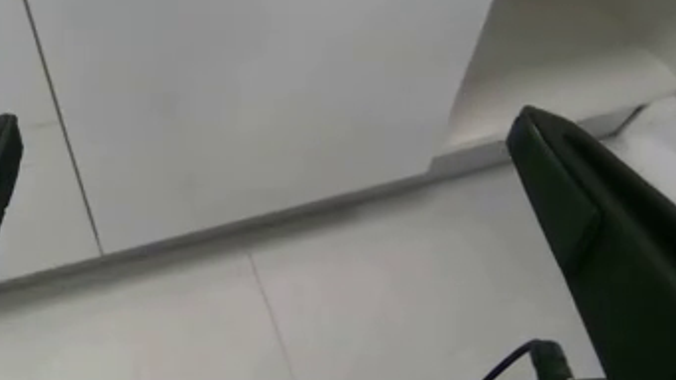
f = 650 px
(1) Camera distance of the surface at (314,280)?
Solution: The surface at (314,280) has a depth from the camera of 0.785 m.
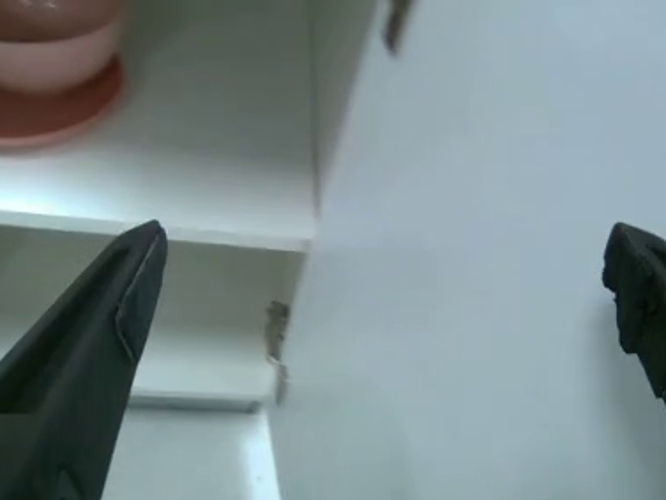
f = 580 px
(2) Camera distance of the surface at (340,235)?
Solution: The surface at (340,235) has a depth from the camera of 0.360 m.
